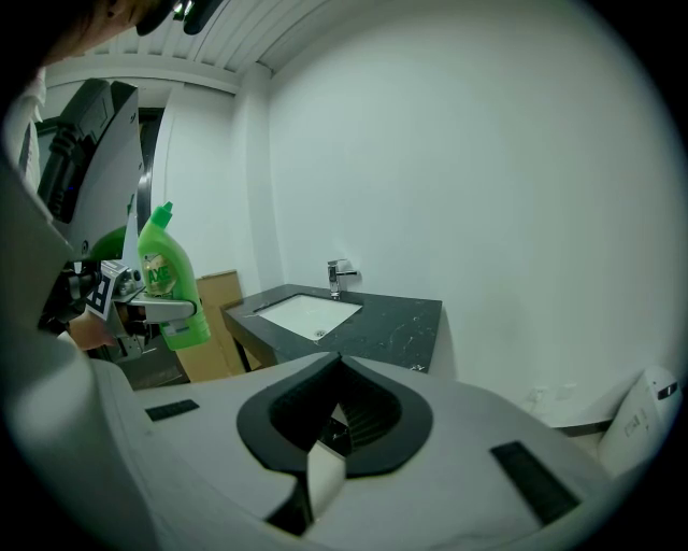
How far from the camera would you say the spot at pixel (x=288, y=174) is?
Options: 90 centimeters | 53 centimeters | 31 centimeters
Answer:
90 centimeters
Taking depth into account, what's the distance between the spot at pixel (x=288, y=174) and the spot at pixel (x=433, y=287)?
Options: 194 centimeters | 102 centimeters
Answer:
102 centimeters
Where along the depth axis is the spot at pixel (x=388, y=133), counting from the camera?
Options: 54 centimeters | 29 centimeters
Answer:
54 centimeters
Compute the depth of the spot at pixel (x=275, y=338) in camera coordinates.
Options: 220 centimeters | 46 centimeters | 21 centimeters | 100 centimeters
Answer:
46 centimeters
How far away from the viewer does the spot at pixel (x=371, y=127) sit?
Options: 37 centimeters | 137 centimeters | 57 centimeters | 88 centimeters
Answer:
57 centimeters
Next, the distance between the spot at pixel (x=321, y=343) and the spot at pixel (x=388, y=133).
Options: 21 centimeters | 82 centimeters | 11 centimeters | 42 centimeters
Answer:
82 centimeters
The spot at pixel (x=433, y=287) or the spot at pixel (x=321, y=343), which one's closer?
Options: the spot at pixel (x=433, y=287) | the spot at pixel (x=321, y=343)
Answer:
the spot at pixel (x=321, y=343)
Where along the depth axis is the spot at pixel (x=383, y=168), counting from the camera?
Options: 107 centimeters | 60 centimeters
Answer:
60 centimeters
